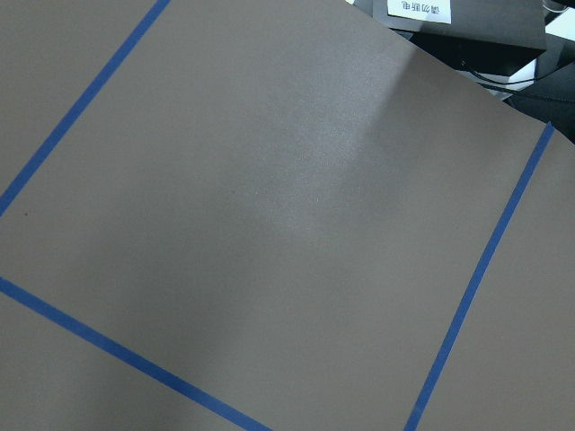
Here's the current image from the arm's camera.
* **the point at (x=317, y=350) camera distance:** 36.6 centimetres
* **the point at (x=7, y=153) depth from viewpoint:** 35.1 centimetres
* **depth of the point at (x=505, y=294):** 40.4 centimetres
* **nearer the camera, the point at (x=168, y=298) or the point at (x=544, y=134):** the point at (x=168, y=298)
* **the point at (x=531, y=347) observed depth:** 39.9 centimetres
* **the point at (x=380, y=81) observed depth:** 42.1 centimetres
